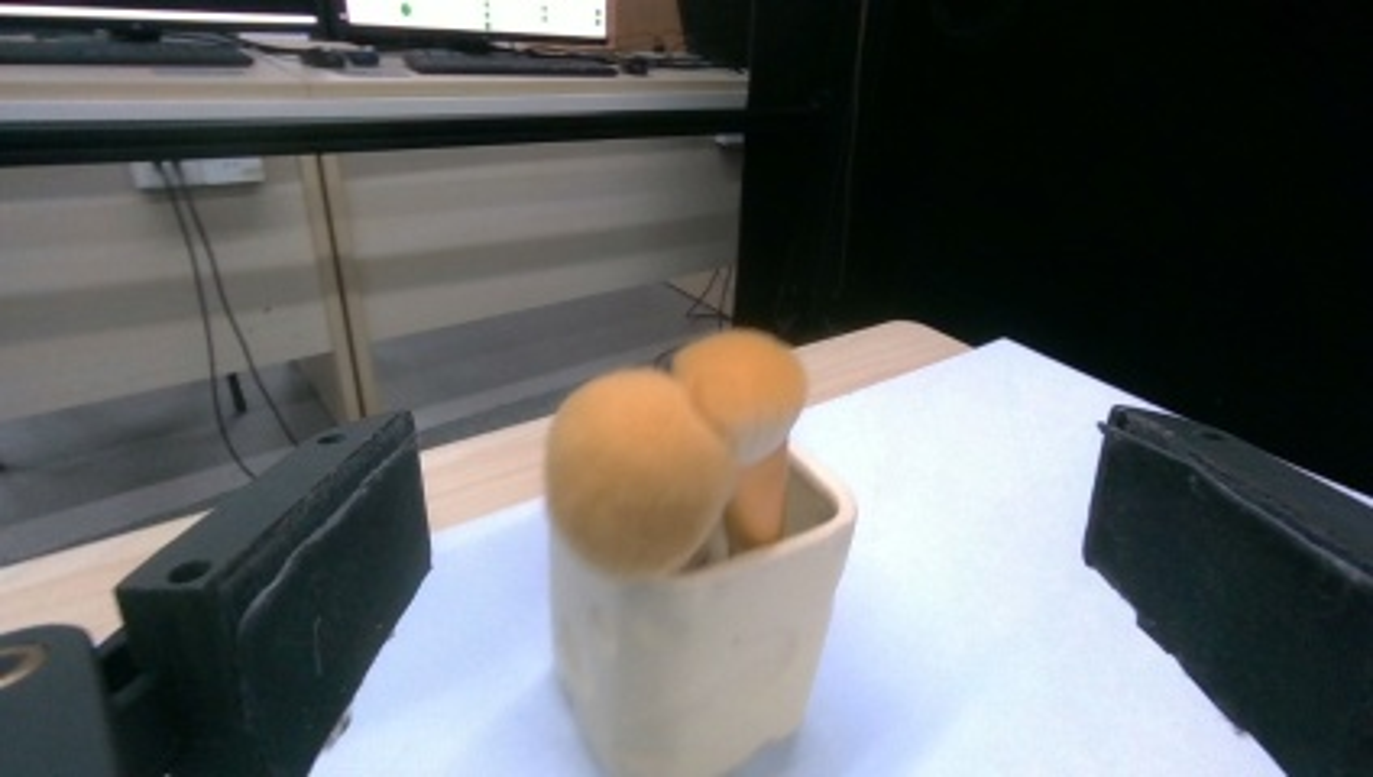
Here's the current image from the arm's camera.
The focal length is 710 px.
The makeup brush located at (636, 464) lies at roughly 14.1 cm from the camera.
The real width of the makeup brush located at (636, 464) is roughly 4.3 cm.
